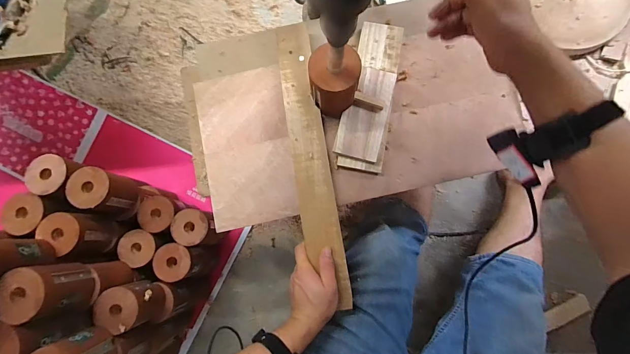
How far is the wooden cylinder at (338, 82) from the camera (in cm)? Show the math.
Edges: (328, 43), (328, 116)
Actual span ≈ 11.8 cm
Span in pixels = 116 - 43 = 73 px
Focal length ≈ 310 px
Depth = focal length × actual span / span in pixels = 310 × 11.8 / 73 = 50.1 cm
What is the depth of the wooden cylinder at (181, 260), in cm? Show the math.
Edges: (152, 260), (216, 266)
Actual span ≈ 15.2 cm
Span in pixels = √((216 - 152)² + (266 - 260)²) = 64 px
Depth = focal length × actual span / span in pixels = 310 × 15.2 / 64 = 73.6 cm
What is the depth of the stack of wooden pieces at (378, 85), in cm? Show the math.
Edges: (378, 23), (355, 169)
Actual span ≈ 26.0 cm
Span in pixels = √((378 - 355)² + (169 - 23)²) = 148 px
Depth = focal length × actual span / span in pixels = 310 × 26.0 / 148 = 54.5 cm
